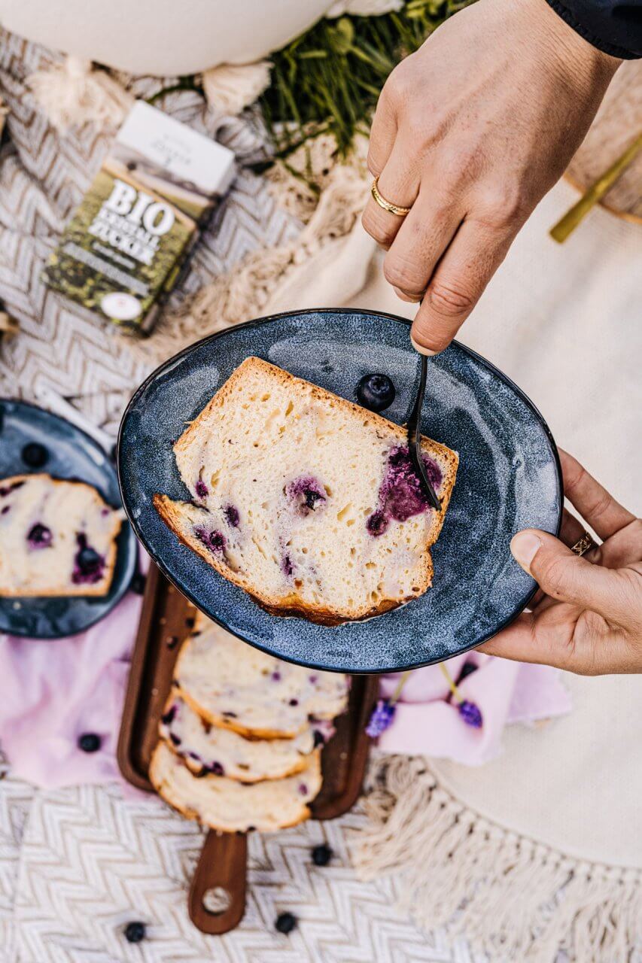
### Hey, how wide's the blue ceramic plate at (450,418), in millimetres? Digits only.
172

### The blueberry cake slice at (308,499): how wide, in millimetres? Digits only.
102

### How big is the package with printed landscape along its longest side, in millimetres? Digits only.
125

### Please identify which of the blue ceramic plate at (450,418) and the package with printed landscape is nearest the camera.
blue ceramic plate

